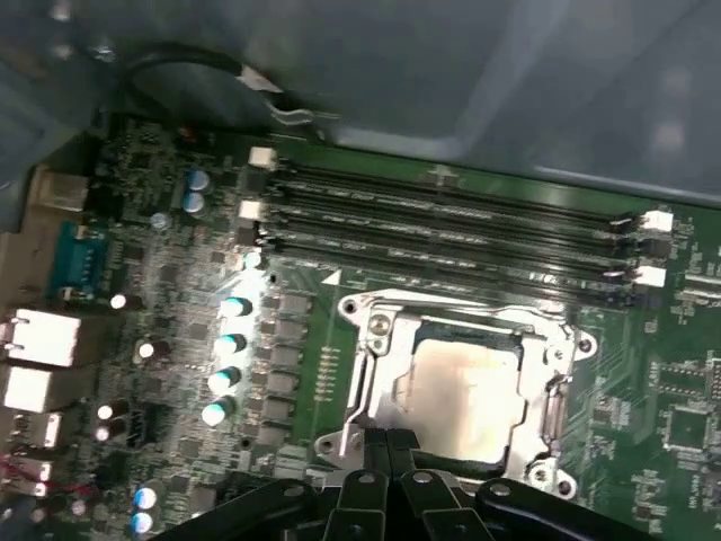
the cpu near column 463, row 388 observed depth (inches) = 6.7
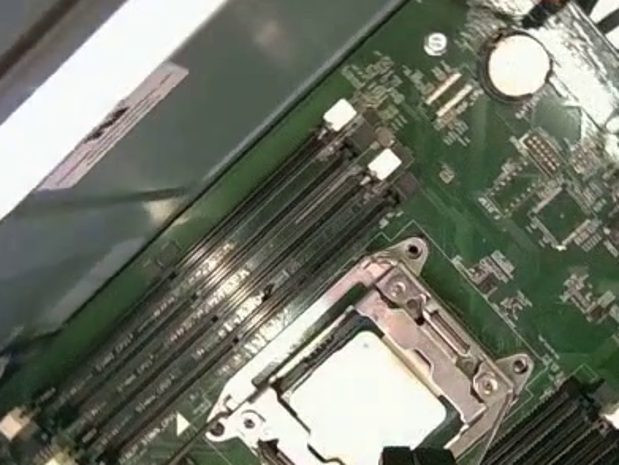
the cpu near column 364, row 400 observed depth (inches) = 8.5
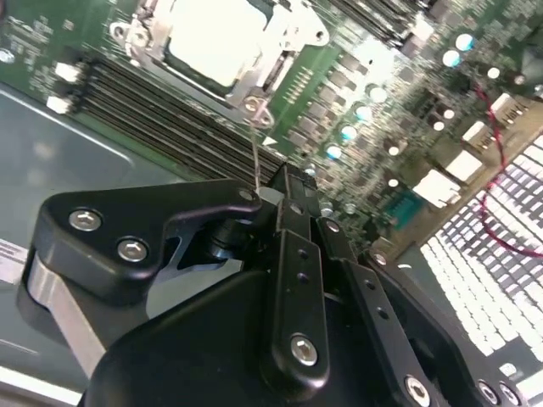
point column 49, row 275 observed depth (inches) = 2.7
